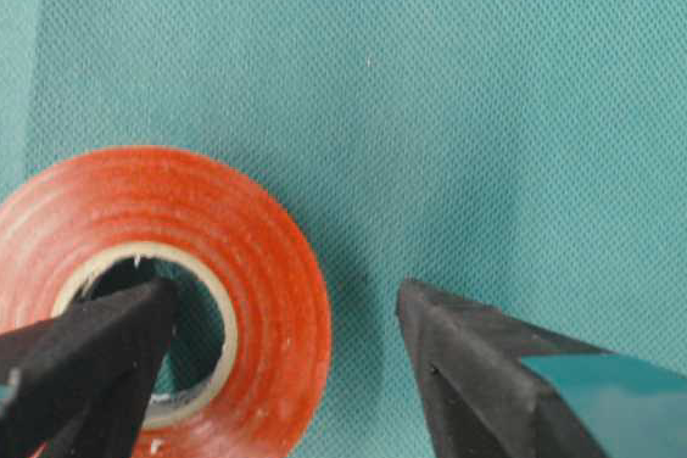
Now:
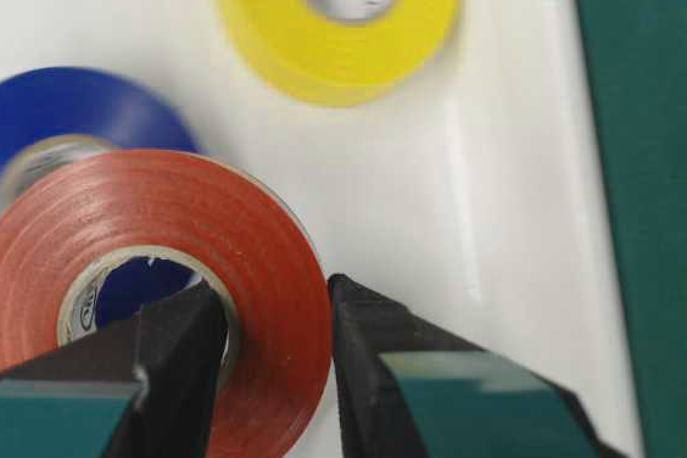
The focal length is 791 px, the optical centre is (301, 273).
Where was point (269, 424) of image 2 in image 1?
moved
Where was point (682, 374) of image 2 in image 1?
out of view
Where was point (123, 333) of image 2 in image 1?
on the gripper
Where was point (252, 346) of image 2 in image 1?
moved
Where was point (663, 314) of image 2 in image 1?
out of view
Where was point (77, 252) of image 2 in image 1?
moved
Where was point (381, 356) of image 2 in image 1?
on the gripper
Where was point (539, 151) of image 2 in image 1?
out of view
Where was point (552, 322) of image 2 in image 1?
out of view
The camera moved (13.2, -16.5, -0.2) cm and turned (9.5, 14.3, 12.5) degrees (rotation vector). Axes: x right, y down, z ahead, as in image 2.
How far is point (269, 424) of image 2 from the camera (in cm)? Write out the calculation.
In image 1: it moved, so can't triangulate
Depth by eye: about 14.2 cm
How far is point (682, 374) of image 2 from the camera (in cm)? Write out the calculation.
In image 1: out of view, so can't triangulate
Depth by eye: about 27.7 cm
